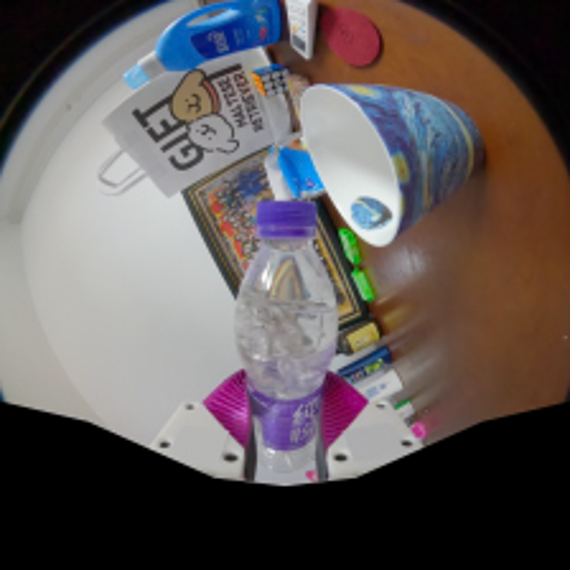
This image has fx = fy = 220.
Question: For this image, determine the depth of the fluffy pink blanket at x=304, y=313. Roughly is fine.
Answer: Fluffy pink blanket not found.

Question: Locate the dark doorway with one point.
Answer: Not visible.

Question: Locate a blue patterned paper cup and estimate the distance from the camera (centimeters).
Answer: x=388, y=146, 6 cm

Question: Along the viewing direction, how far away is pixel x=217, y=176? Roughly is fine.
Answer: Approximately 57 cm.

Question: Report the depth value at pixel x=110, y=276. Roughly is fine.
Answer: Approximately 66 cm.

